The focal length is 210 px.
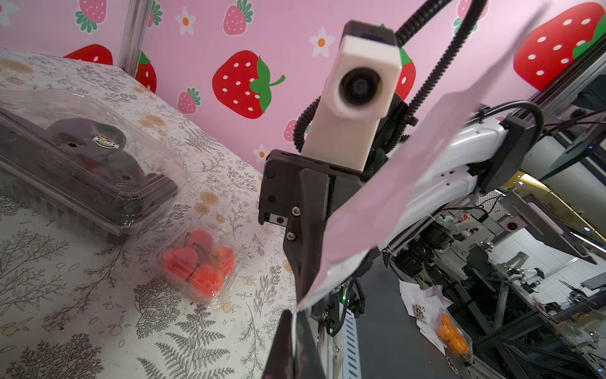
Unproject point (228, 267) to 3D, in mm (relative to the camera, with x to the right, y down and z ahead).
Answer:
(-93, 93, 295)

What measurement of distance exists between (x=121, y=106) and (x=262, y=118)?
0.339 m

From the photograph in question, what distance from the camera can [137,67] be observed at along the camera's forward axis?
2.174ft

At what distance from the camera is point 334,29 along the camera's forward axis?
531 mm

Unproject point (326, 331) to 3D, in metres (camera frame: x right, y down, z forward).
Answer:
(0.050, 0.206, 0.346)

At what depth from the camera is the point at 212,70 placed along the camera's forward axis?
62.4 cm

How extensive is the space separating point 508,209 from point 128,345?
85.7cm

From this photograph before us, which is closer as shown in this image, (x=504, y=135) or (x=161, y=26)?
(x=504, y=135)

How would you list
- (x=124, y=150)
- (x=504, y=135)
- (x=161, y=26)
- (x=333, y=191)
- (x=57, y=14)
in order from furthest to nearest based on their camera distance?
(x=161, y=26), (x=57, y=14), (x=504, y=135), (x=124, y=150), (x=333, y=191)

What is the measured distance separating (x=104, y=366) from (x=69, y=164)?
189mm

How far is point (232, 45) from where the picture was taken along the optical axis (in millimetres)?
590

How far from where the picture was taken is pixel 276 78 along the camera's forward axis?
0.596 metres

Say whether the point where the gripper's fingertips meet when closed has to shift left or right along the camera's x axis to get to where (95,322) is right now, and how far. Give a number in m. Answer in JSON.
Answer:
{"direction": "left", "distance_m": 0.196}

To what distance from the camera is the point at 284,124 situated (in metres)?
0.637

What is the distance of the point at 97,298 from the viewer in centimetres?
22.0

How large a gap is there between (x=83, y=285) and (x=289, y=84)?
57.2 centimetres

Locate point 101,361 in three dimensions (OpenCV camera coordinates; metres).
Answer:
(-0.176, 0.139, 0.190)

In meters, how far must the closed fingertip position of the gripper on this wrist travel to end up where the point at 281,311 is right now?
0.269

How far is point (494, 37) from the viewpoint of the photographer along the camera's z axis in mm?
475

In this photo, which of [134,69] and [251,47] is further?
[134,69]

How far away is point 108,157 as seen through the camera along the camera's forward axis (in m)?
0.255

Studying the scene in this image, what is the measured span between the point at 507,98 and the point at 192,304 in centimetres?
77.5

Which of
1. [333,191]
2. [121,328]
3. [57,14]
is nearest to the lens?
[333,191]

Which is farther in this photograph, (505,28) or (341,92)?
(505,28)

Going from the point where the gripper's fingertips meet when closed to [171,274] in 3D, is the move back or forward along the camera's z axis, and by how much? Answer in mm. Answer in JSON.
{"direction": "forward", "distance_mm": 151}

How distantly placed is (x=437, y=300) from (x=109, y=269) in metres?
0.784

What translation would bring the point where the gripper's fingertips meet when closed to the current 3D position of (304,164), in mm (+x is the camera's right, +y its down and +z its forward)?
(6, -72, 56)
